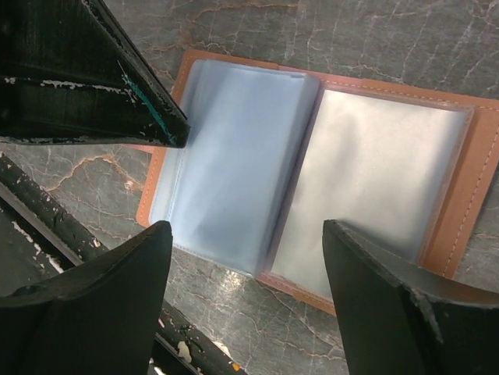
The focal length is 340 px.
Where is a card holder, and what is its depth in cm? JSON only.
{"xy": [437, 194], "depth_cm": 13.9}
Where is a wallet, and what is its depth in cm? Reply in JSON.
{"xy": [316, 148], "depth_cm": 16.0}
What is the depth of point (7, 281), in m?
0.25
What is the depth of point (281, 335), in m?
0.16
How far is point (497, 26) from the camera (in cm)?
13.3
